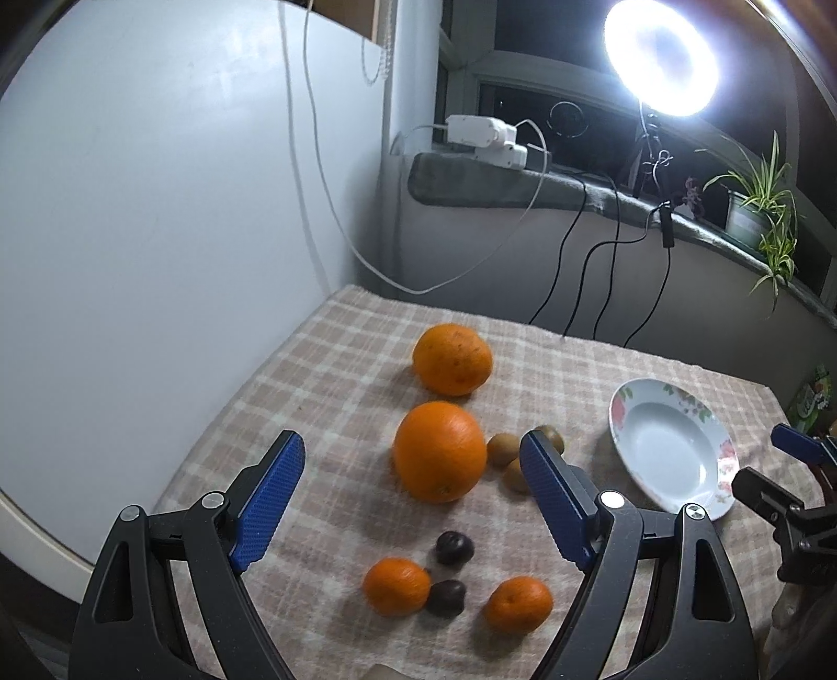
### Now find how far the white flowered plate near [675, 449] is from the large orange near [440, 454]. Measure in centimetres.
26.2 centimetres

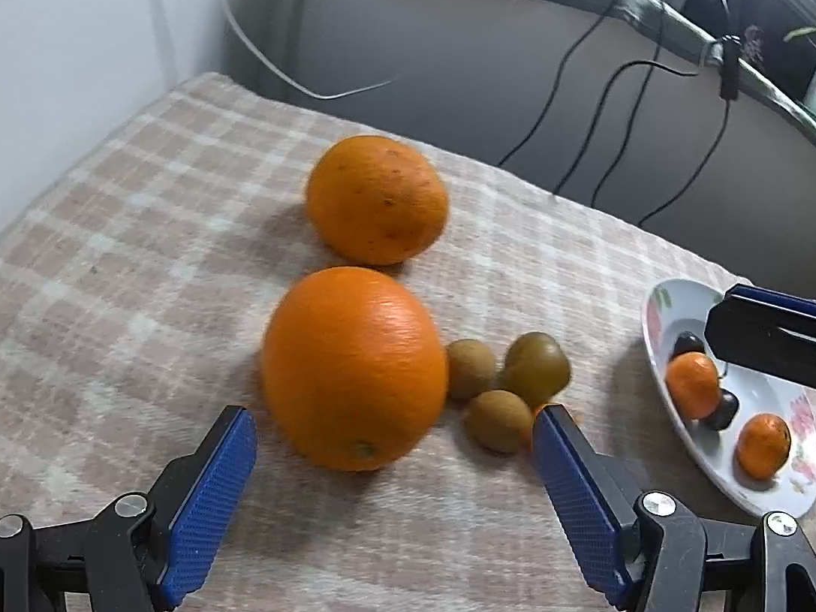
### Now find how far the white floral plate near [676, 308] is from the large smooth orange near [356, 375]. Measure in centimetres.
23.6 centimetres

